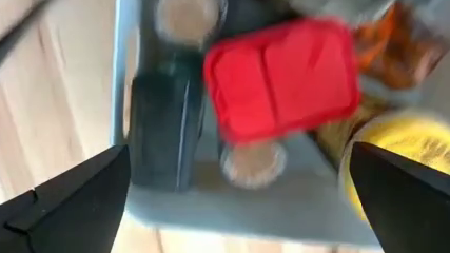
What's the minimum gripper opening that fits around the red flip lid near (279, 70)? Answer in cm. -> 6.4
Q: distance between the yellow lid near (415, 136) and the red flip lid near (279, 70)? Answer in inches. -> 2.3
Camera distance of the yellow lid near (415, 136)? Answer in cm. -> 12.9
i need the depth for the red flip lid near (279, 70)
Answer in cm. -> 14.9
